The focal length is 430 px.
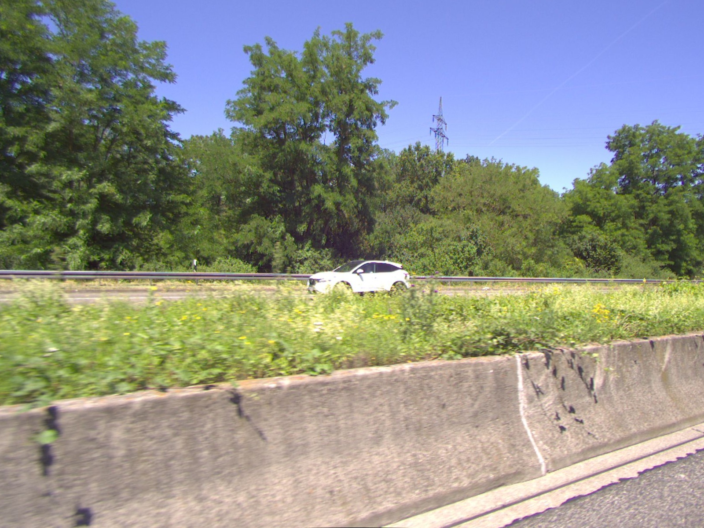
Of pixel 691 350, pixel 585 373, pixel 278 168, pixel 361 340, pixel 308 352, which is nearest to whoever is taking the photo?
pixel 308 352

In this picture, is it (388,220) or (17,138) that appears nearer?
(17,138)

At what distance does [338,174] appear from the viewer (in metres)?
27.1

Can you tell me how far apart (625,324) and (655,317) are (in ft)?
2.66

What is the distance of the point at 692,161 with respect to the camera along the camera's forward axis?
172 ft

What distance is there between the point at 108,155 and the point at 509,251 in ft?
114

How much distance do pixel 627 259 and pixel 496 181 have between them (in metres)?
18.0

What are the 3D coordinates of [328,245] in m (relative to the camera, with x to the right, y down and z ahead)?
(-1.52, -1.13, 27.49)

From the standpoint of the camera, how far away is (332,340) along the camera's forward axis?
302 cm

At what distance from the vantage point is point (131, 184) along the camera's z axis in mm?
23479

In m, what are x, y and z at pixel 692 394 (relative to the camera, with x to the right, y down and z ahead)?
(3.62, 1.33, 4.53)

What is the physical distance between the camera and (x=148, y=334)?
300cm

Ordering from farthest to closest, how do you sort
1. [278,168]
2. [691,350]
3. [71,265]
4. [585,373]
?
1. [278,168]
2. [71,265]
3. [691,350]
4. [585,373]

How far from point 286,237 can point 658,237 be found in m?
45.2

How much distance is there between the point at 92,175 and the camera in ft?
71.1

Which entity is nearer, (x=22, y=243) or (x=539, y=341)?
(x=539, y=341)

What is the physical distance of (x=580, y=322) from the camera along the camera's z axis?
4.10 m

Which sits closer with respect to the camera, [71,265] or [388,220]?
[71,265]

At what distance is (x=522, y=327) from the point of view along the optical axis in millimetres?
3607

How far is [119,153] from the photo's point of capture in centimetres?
2428

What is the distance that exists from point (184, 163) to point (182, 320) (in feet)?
87.7

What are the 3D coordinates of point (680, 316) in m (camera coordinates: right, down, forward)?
(4.19, 0.64, 5.46)

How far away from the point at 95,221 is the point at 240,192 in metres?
8.24
